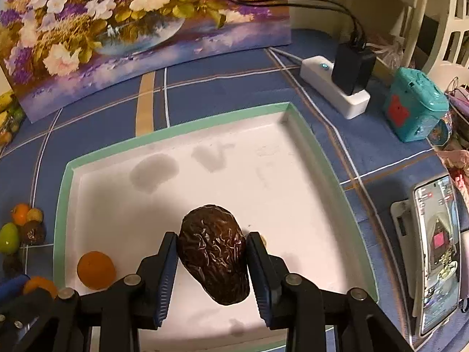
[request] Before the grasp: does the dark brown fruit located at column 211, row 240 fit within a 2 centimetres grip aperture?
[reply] Nope
